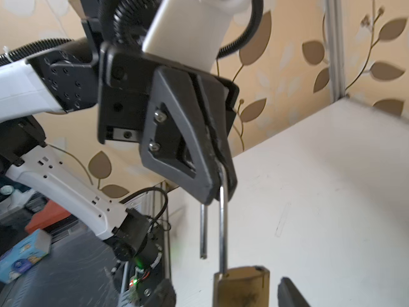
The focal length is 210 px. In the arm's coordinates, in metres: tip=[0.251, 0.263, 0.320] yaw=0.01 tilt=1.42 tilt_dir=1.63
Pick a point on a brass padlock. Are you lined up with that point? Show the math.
Brass padlock: at (240, 303)
Going straight down, the gripper lands at: (225, 290)
Error right in the picture ~ 0.005 m
Error up in the picture ~ -0.002 m
Picture right, in the arm's axes = (cos(yaw), sin(yaw)) = (cos(0.01), sin(0.01)) = (1.000, 0.010)
Picture up, in the arm's axes = (-sin(yaw), cos(yaw)) = (-0.010, 1.000)
Move = error right * picture right + error up * picture up = 0.005 * (1.000, 0.010) + (-0.002) * (-0.010, 1.000) = (0.005, -0.002) m
Goal = tip + move = (0.251, 0.263) + (0.005, -0.002) = (0.256, 0.261) m
Length of the move = sqrt(0.005**2 + (-0.002)**2) = 0.005 m
Lined up (within 0.02 m)? 0.005 < 0.02, so yes
